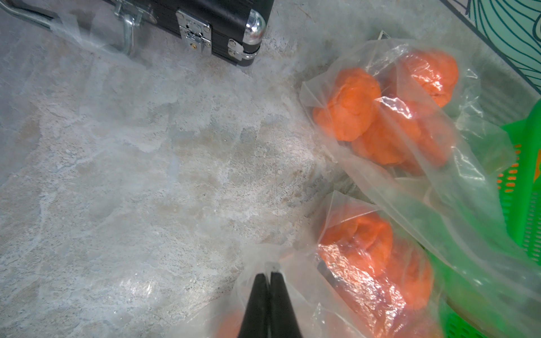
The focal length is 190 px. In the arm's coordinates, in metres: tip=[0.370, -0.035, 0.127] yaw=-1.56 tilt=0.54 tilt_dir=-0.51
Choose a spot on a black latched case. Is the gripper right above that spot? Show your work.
Black latched case: at (220, 26)
Going straight down, the gripper lands at: (237, 221)
Offset right in the picture ≈ -0.018 m
Offset up in the picture ≈ 0.157 m
Picture right, in the arm's axes = (cos(yaw), sin(yaw)) = (cos(-1.56), sin(-1.56)) = (0.011, -1.000)
Picture up, in the arm's axes = (-sin(yaw), cos(yaw)) = (1.000, 0.011)
Move = offset right × picture right + offset up × picture up = -0.018 × (0.011, -1.000) + 0.157 × (1.000, 0.011) = (0.157, 0.020) m
New position = tip + move = (0.370, -0.035) + (0.157, 0.020) = (0.527, -0.015) m
Length of the move = √(0.157² + 0.020²) = 0.158 m
Lined up (within 0.02 m)? 0.158 ≥ 0.02, so no
